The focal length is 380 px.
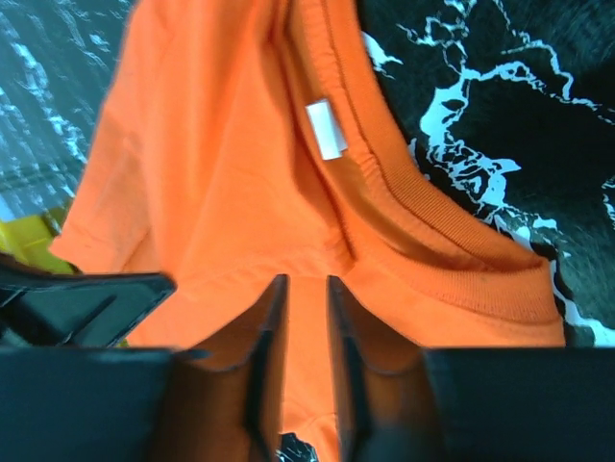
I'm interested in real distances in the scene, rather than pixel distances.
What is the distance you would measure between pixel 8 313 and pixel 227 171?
0.153 meters

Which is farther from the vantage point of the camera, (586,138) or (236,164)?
(236,164)

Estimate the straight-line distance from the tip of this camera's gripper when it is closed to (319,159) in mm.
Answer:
66

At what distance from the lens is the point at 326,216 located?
0.621 ft

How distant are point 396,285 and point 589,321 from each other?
0.082m

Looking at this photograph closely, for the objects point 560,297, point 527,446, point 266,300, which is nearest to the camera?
point 527,446

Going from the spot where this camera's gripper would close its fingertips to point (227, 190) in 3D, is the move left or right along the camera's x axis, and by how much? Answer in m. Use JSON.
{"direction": "left", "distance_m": 0.045}

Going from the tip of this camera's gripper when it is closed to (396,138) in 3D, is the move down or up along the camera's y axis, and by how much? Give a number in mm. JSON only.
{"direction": "up", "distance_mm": 61}

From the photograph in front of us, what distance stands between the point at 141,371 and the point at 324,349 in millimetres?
241

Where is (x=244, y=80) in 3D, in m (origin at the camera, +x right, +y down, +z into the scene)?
(-0.032, -0.074, 0.179)

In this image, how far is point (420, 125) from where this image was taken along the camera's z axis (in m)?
0.156

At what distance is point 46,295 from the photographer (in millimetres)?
228

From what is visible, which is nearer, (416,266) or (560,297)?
(560,297)

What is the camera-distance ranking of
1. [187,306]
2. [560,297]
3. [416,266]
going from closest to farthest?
[560,297] < [416,266] < [187,306]

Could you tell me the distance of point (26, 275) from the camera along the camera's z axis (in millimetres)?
226

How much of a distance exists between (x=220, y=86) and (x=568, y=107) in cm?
15.0

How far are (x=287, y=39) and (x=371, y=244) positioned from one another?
106mm

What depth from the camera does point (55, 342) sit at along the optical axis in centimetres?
22.9

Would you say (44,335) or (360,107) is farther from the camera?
(44,335)

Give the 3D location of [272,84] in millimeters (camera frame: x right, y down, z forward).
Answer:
(-18, -69, 173)

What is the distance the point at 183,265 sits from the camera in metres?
0.251

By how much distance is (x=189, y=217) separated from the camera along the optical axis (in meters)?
0.238

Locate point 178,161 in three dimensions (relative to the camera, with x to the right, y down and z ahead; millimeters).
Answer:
(-80, -44, 226)

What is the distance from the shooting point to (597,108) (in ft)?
0.385

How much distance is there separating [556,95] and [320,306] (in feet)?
0.557

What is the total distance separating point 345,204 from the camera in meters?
0.188

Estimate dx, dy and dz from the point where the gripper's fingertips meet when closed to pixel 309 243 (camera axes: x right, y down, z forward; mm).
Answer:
(1, -15, 54)
